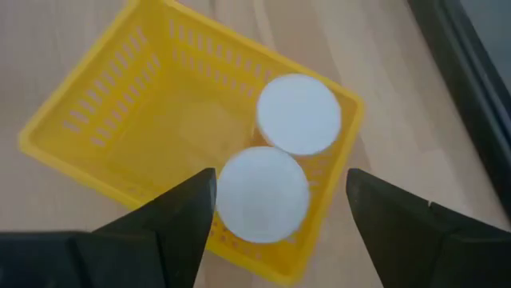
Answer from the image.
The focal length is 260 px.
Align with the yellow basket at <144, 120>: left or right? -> left
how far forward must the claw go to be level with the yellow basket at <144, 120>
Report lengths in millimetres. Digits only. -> 85
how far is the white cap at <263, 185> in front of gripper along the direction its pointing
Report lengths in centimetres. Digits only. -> 0.8
